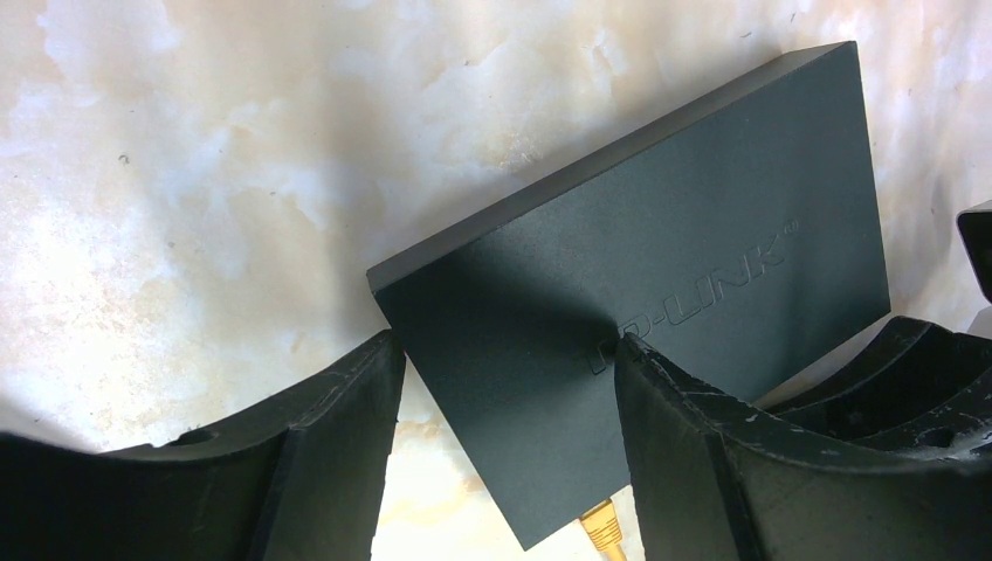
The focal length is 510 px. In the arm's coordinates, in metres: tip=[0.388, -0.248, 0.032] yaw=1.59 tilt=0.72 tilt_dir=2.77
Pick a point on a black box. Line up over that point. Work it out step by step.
Black box: pixel (694, 242)
Spot straight below the gripper: (504, 346)
Gap right in the image: about 0.056 m
Gap up in the image: about 0.030 m
Image right, in the arm's axes = (cos(yaw), sin(yaw)) = (cos(1.59), sin(1.59)) = (-0.019, 1.000)
Image up, in the arm's axes = (-sin(yaw), cos(yaw)) = (-1.000, -0.019)
Move = gap right * image right + gap up * image up = 0.056 * (-0.019, 1.000) + 0.030 * (-1.000, -0.019) = (-0.031, 0.055) m
Goal = tip + move = (0.388, -0.248) + (-0.031, 0.055) = (0.357, -0.193) m
Length of the move = sqrt((-0.031)^2 + 0.055^2) = 0.063 m
Lined up before moving (within 0.02 m)? 0.063 >= 0.02, so no
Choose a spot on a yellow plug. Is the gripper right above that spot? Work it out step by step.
Yellow plug: pixel (600, 525)
Spot straight below the gripper: (504, 346)
Gap right in the image: about 0.039 m
Gap up in the image: about -0.074 m
Image right, in the arm's axes = (cos(yaw), sin(yaw)) = (cos(1.59), sin(1.59)) = (-0.019, 1.000)
Image up, in the arm's axes = (-sin(yaw), cos(yaw)) = (-1.000, -0.019)
Move = gap right * image right + gap up * image up = 0.039 * (-0.019, 1.000) + (-0.074) * (-1.000, -0.019) = (0.073, 0.040) m
Goal = tip + move = (0.388, -0.248) + (0.073, 0.040) = (0.461, -0.208) m
Length of the move = sqrt(0.073^2 + 0.040^2) = 0.083 m
Lined up (within 0.02 m)? 0.083 >= 0.02, so no
